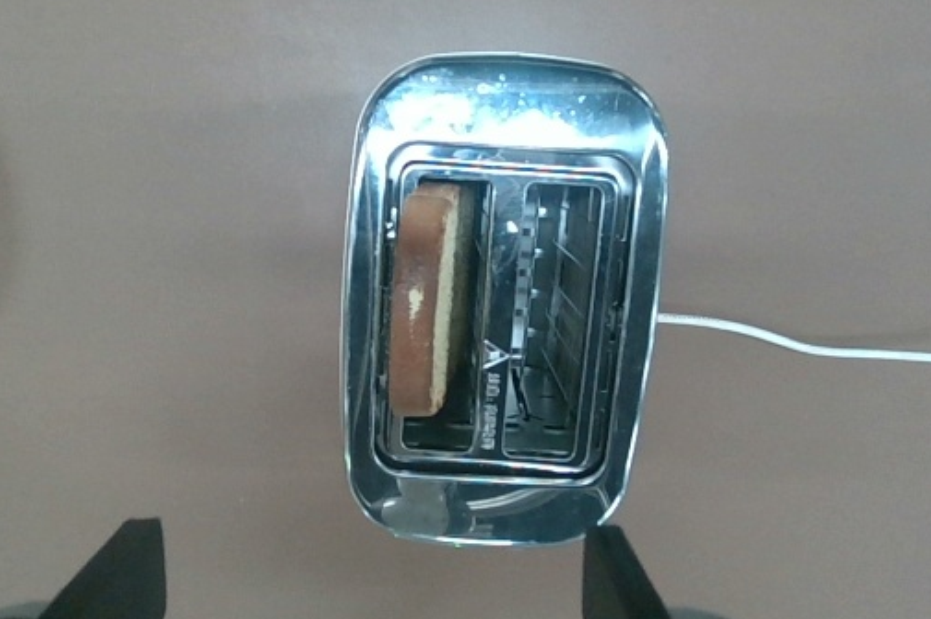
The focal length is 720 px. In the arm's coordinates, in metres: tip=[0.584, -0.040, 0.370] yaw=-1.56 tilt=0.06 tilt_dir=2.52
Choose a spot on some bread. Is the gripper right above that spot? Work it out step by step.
Bread: at (434, 240)
Going straight down, the gripper lands at: (411, 365)
Gap right in the image ~ 0.010 m
Gap up in the image ~ 0.054 m
Image right, in the arm's axes = (cos(yaw), sin(yaw)) = (cos(-1.56), sin(-1.56)) = (0.011, -1.000)
Image up, in the arm's axes = (-sin(yaw), cos(yaw)) = (1.000, 0.011)
Move = gap right * image right + gap up * image up = 0.010 * (0.011, -1.000) + 0.054 * (1.000, 0.011) = (0.054, -0.009) m
New position = tip + move = (0.584, -0.040) + (0.054, -0.009) = (0.638, -0.049) m
Length of the move = sqrt(0.054**2 + (-0.009)**2) = 0.055 m
Lined up (within 0.02 m)? 0.055 >= 0.02, so no
